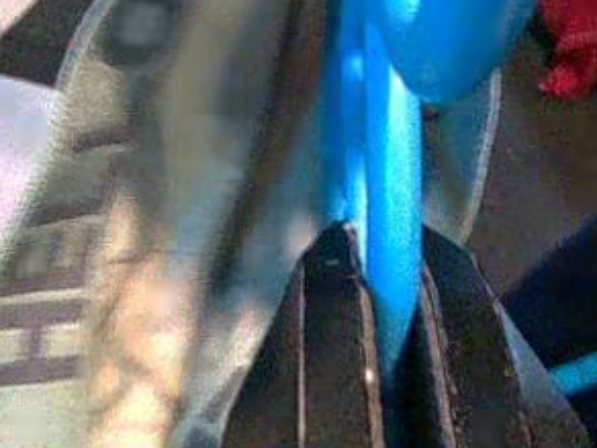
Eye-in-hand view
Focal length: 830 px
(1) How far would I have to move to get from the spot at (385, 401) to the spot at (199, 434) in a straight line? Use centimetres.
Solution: 5.6
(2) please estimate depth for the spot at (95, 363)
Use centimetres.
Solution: 12.7
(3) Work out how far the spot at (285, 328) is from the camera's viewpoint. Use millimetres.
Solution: 80
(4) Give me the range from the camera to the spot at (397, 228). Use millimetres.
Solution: 83
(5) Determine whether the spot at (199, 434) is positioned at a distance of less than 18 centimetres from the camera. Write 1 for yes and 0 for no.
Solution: 1
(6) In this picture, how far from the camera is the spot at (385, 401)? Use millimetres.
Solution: 82
